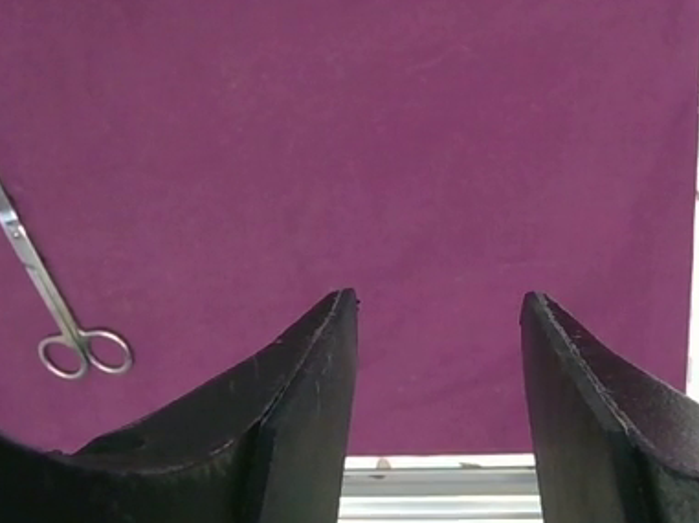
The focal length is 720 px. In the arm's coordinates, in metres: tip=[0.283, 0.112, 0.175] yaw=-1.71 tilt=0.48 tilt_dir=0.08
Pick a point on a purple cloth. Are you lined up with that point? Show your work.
Purple cloth: pixel (279, 35)
Going straight down, the gripper lands at: (486, 107)
Gap right in the picture ≈ -0.085 m
Gap up in the picture ≈ 0.029 m
Picture right, in the arm's axes = (cos(yaw), sin(yaw)) = (cos(-1.71), sin(-1.71)) = (-0.139, -0.990)
Picture up, in the arm's axes = (-sin(yaw), cos(yaw)) = (0.990, -0.139)
Move = gap right × picture right + gap up × picture up = -0.085 × (-0.139, -0.990) + 0.029 × (0.990, -0.139) = (0.041, 0.080) m
Goal = tip + move = (0.283, 0.112) + (0.041, 0.080) = (0.324, 0.192) m
Distance to move = √(0.041² + 0.080²) = 0.090 m
Lined up (within 0.02 m)? 0.090 ≥ 0.02, so no
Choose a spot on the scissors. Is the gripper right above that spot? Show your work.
Scissors: pixel (72, 336)
Going straight down, the gripper lands at: (486, 107)
Gap right in the picture ≈ -0.214 m
Gap up in the picture ≈ -0.128 m
Picture right, in the arm's axes = (cos(yaw), sin(yaw)) = (cos(-1.71), sin(-1.71)) = (-0.139, -0.990)
Picture up, in the arm's axes = (-sin(yaw), cos(yaw)) = (0.990, -0.139)
Move = gap right × picture right + gap up × picture up = -0.214 × (-0.139, -0.990) + (-0.128) × (0.990, -0.139) = (-0.097, 0.230) m
Goal = tip + move = (0.283, 0.112) + (-0.097, 0.230) = (0.186, 0.342) m
Distance to move = √((-0.097)² + 0.230²) = 0.250 m
Lined up (within 0.02 m)? 0.250 ≥ 0.02, so no
